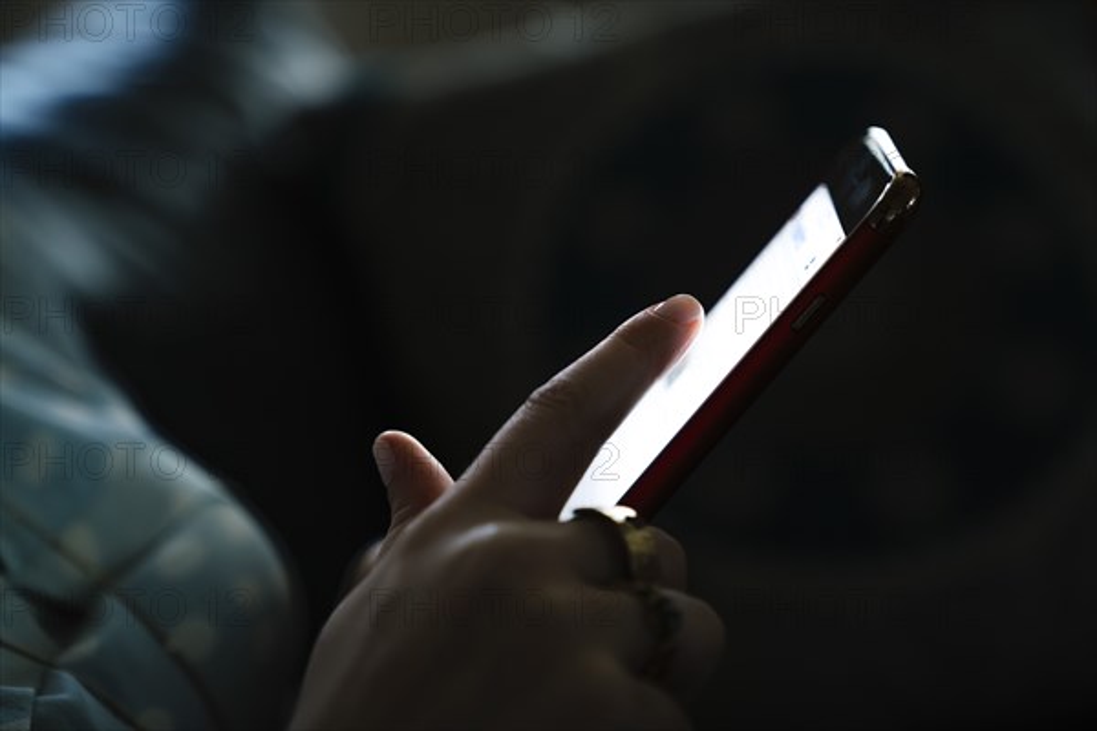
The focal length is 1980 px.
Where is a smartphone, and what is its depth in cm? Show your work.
Position in the image: (756, 328)
Edge pixels: (565, 518), (898, 152)
Size in pixels = √((898 - 565)² + (518 - 152)²) = 495 px
Actual size ≈ 11.5 cm
Depth = focal length × actual size / size in pixels = 1980 × 11.5 / 495 = 46.0 cm
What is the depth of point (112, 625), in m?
0.51
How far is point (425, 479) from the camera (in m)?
0.43
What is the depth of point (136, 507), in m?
0.55
